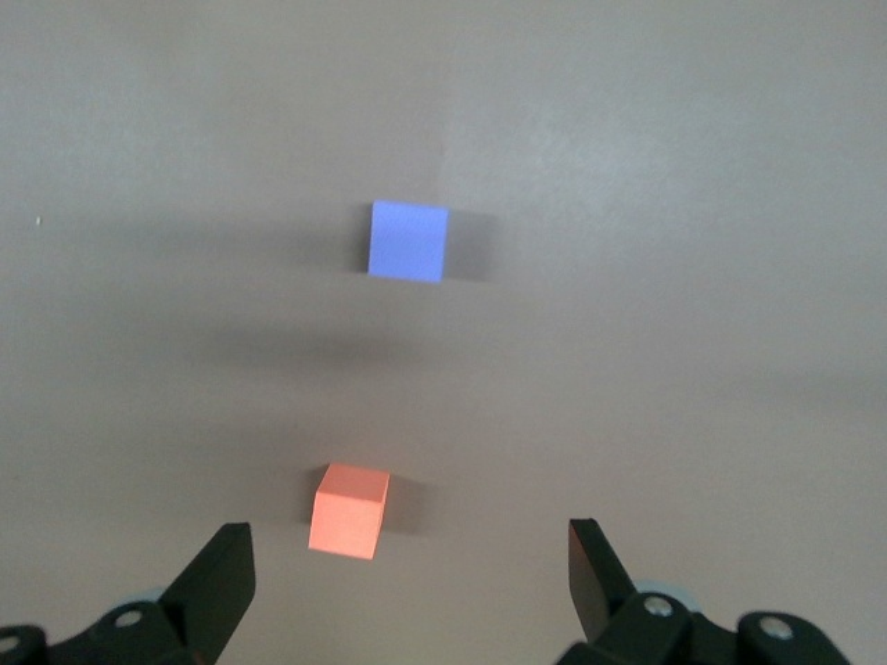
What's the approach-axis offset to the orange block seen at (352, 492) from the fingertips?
It's 0.325 m.
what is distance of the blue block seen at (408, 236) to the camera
I'd say 0.430 m.
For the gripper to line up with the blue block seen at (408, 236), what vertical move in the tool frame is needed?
Shift 0.107 m up to line up.
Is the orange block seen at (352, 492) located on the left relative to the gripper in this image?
yes
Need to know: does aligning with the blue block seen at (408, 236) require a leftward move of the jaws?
yes
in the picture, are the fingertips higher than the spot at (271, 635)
Yes.
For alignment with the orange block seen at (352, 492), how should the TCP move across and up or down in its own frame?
You'd move 0.074 m left and 0.126 m down.
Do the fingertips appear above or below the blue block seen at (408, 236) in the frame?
The fingertips appear below the blue block seen at (408, 236) in the frame.
